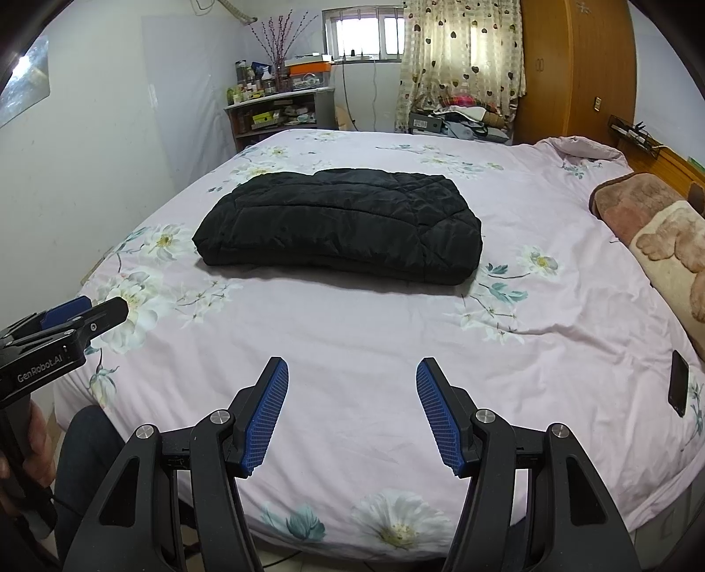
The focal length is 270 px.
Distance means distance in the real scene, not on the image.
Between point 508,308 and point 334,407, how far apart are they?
29.6 cm

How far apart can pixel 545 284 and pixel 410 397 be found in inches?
13.13

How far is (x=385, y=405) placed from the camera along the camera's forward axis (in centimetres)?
28.1

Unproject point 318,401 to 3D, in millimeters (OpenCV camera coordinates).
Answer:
(-36, 120, 288)

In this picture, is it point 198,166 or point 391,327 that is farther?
point 198,166

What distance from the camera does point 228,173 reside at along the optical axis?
2.449ft

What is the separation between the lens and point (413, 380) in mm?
301

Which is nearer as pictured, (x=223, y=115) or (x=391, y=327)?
(x=391, y=327)

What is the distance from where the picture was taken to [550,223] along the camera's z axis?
0.54m

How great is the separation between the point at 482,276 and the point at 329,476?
0.38m

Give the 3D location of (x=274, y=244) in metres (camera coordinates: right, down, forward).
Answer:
(-0.118, -0.080, 0.412)

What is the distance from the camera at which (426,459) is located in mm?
235

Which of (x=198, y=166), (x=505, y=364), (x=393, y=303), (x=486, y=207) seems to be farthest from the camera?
(x=198, y=166)

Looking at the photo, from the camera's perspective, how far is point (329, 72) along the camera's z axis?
5.008 ft

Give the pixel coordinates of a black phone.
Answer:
(679, 388)

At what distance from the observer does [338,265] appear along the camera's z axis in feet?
1.33

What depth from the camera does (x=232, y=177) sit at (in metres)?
0.72

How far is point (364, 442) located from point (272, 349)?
0.17 m
